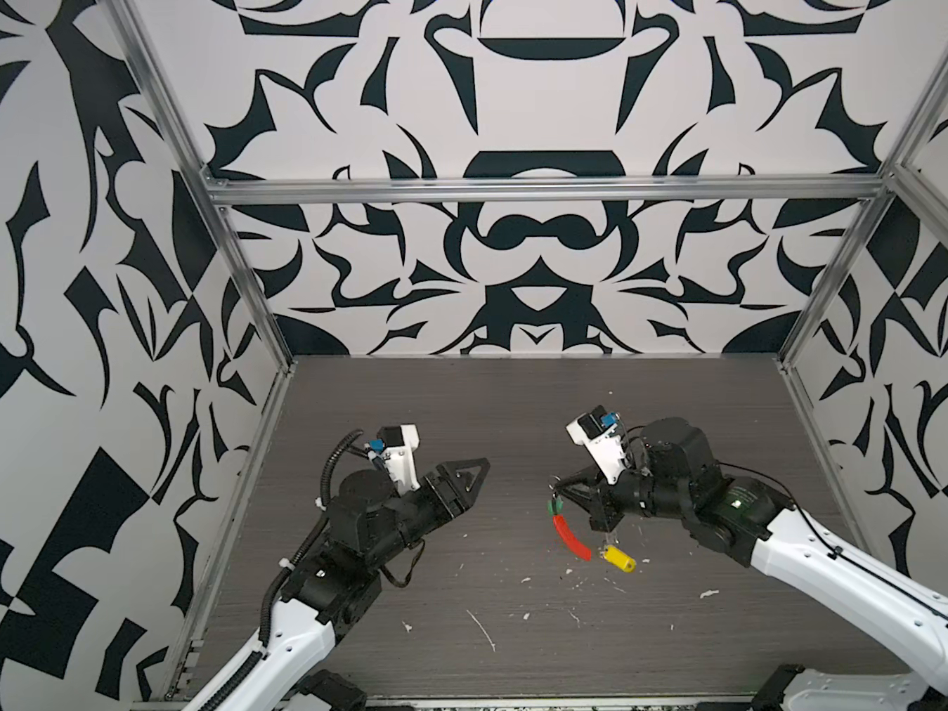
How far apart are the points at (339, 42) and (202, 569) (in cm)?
90.2
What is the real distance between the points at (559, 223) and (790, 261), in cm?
48.7
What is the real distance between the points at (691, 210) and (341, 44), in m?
0.65
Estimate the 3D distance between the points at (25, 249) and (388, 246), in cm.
56.4
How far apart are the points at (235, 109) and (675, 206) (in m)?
0.78
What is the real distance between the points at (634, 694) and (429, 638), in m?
0.32
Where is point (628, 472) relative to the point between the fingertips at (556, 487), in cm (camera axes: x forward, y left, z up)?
-8.0, -8.2, 3.0
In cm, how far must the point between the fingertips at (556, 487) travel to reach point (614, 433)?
12.9
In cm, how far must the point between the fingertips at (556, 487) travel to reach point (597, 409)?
14.5
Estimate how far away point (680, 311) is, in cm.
119.0
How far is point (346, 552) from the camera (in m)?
0.58
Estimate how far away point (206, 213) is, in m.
0.97
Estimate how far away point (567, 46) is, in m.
0.79
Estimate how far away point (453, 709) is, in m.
0.78
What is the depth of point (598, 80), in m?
0.83
